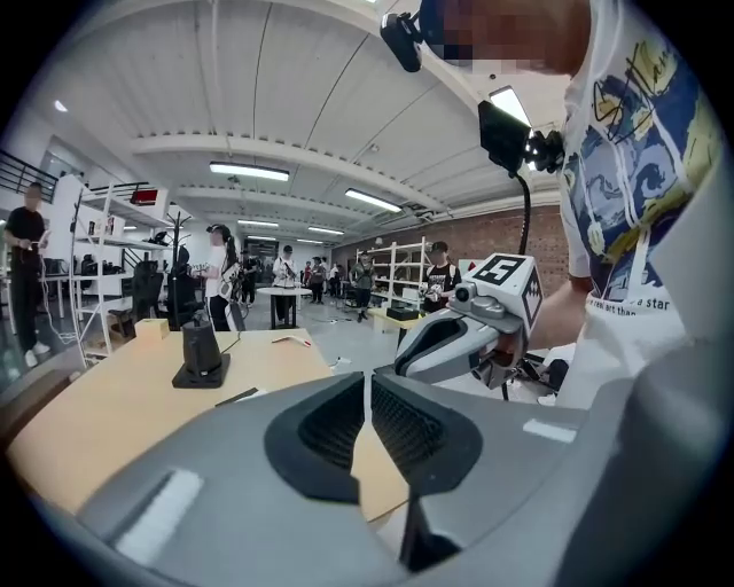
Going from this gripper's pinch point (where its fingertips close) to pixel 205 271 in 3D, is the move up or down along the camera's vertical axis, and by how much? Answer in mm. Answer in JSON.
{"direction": "up", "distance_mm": 256}

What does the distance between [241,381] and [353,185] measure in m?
3.49

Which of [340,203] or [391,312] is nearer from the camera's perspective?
[391,312]

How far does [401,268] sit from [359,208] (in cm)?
188.5

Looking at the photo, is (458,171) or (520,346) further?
(458,171)

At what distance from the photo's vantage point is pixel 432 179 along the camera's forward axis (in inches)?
100.17

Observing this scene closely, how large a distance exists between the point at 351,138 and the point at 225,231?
1.90m

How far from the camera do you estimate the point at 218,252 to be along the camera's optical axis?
1.46 metres

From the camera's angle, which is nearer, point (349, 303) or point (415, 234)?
point (415, 234)

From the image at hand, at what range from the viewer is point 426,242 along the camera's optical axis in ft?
11.73

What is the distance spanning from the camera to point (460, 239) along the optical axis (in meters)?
3.24

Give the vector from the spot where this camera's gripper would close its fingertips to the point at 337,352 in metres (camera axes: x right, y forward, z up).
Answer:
(-0.424, 2.306, -0.851)

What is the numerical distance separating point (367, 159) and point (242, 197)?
290.1 cm

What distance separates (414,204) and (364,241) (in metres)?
2.02

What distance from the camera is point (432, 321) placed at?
0.20 metres

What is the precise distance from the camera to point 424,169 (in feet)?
7.59

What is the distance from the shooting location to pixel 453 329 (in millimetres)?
187

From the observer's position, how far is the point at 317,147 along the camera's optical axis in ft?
6.45

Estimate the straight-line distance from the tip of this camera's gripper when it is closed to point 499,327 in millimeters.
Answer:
128

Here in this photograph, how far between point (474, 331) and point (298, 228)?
5626 millimetres

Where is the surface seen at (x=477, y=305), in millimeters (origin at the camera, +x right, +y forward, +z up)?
(123, 172, -17)

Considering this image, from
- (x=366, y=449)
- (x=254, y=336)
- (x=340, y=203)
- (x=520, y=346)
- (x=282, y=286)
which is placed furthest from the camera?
(x=340, y=203)

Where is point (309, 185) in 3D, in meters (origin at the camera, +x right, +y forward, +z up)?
(-1.144, 3.056, 2.112)

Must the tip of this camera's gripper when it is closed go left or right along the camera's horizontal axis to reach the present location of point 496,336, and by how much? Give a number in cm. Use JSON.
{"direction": "right", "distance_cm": 11.7}

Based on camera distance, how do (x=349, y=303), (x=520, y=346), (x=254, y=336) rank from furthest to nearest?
(x=349, y=303)
(x=254, y=336)
(x=520, y=346)

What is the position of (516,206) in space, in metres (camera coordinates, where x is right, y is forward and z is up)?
(2.511, 2.184, 1.401)

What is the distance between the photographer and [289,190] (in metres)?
3.27
